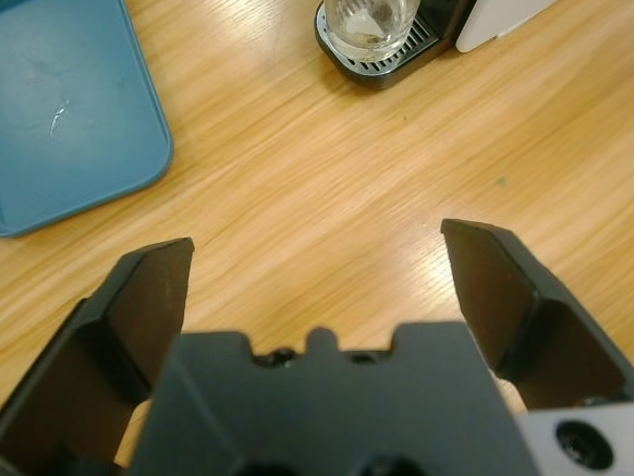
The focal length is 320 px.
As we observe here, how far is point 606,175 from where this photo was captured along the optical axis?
0.874ft

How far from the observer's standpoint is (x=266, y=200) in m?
0.26

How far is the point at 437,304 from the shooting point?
0.24 m

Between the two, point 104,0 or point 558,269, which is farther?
point 104,0

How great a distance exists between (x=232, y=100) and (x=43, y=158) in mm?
162

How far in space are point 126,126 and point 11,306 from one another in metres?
0.17

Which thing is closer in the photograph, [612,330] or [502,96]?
[612,330]

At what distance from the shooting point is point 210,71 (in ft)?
0.94

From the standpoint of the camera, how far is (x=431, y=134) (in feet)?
0.90

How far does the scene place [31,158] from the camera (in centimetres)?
26.6

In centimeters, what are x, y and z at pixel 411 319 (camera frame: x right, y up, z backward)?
(7.1, -6.2, -24.2)

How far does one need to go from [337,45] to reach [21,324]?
1.059 feet

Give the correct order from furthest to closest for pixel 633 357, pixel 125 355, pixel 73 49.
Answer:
1. pixel 73 49
2. pixel 633 357
3. pixel 125 355

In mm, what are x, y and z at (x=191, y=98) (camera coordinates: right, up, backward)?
(-106, 117, -280)

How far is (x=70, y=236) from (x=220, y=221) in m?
0.12

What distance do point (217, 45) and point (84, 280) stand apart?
0.735ft

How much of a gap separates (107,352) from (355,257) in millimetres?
196

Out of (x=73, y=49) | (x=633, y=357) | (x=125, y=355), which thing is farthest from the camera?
(x=73, y=49)

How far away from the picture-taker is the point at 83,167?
26.4cm

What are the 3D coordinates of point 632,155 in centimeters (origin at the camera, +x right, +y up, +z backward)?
(26.2, 6.9, -27.0)

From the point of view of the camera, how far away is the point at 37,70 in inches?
11.12

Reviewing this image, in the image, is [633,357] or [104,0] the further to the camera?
[104,0]

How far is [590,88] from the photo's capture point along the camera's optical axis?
0.930 ft
